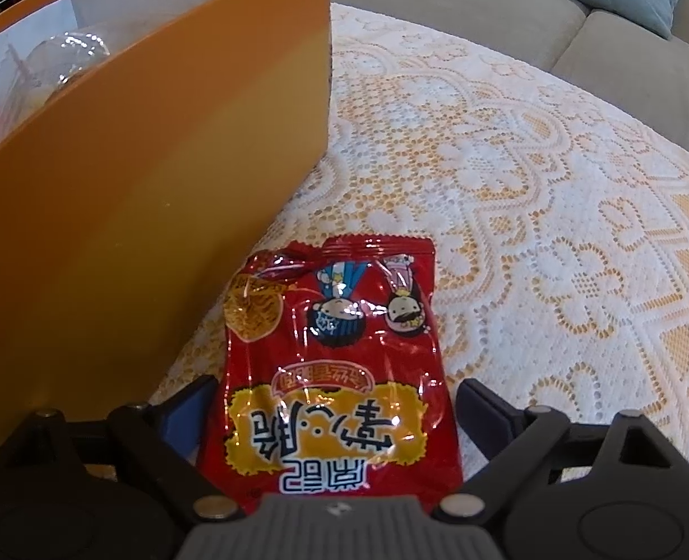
larger camera distance the orange box wall at (x=121, y=199) or point (x=607, y=147): point (x=607, y=147)
the grey sofa at (x=458, y=8) distance to camera (metres): 0.45
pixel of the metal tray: not in frame
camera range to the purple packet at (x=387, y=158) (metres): purple packet not found
